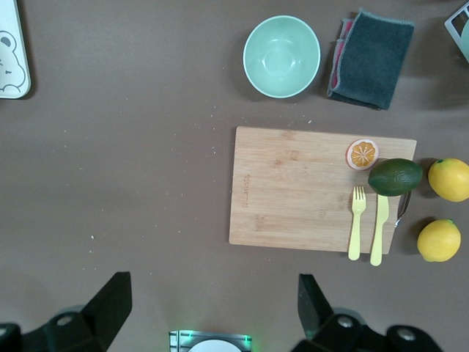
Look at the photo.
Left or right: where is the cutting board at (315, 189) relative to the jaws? right
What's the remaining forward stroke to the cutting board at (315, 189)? about 14.8 inches
